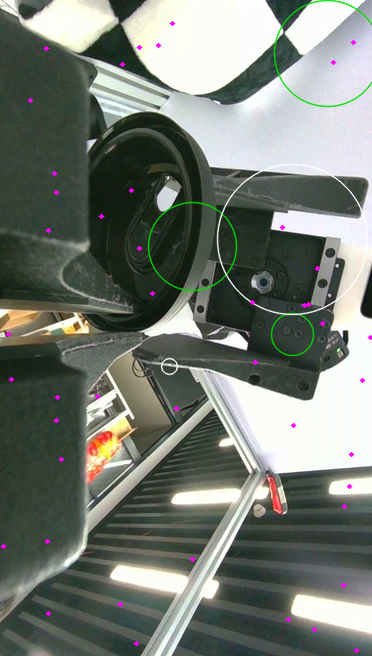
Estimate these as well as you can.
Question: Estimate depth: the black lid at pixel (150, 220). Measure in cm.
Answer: 15.1

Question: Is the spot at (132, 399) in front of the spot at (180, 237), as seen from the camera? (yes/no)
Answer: no

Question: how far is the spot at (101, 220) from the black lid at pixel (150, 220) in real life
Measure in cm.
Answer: 3.1

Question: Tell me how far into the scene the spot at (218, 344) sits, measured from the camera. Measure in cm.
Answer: 21.2

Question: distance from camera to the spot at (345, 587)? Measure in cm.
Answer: 192.1

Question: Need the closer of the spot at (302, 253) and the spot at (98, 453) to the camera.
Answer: spot at (302, 253)

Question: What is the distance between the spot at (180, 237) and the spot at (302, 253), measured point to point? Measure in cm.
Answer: 12.5

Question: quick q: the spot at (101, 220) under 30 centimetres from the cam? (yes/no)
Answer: yes

